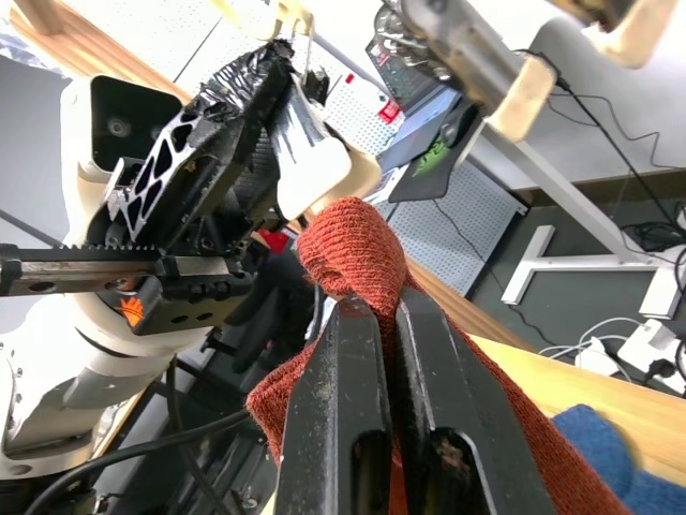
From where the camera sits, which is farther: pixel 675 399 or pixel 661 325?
pixel 661 325

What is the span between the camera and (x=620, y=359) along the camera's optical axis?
89.8cm

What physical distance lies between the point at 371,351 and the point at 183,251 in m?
0.094

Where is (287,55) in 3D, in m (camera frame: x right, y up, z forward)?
(-0.016, 0.056, 0.117)

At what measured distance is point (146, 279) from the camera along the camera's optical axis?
0.427 feet

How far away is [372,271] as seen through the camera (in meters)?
0.089

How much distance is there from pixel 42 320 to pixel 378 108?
128.3 centimetres

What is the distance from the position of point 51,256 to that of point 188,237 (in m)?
0.041

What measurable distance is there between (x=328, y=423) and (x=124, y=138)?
0.479 feet

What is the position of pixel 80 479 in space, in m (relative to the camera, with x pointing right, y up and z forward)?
(-0.137, -0.118, 0.214)

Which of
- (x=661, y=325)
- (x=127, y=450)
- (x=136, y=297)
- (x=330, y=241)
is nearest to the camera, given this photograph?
(x=330, y=241)

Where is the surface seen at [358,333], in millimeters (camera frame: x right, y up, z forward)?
(3, -14, 73)

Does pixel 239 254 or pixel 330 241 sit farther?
pixel 239 254

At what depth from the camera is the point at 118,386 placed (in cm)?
17.9

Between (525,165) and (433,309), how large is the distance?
965mm

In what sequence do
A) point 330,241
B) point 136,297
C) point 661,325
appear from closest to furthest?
1. point 330,241
2. point 136,297
3. point 661,325

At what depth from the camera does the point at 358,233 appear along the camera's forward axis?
9.4 centimetres

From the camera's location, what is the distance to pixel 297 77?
11.7 cm

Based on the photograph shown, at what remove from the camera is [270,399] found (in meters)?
0.088

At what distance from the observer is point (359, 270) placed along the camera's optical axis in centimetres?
9.0

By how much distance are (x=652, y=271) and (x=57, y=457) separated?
1.136m

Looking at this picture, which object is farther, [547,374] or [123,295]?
[547,374]

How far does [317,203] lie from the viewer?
0.120 m
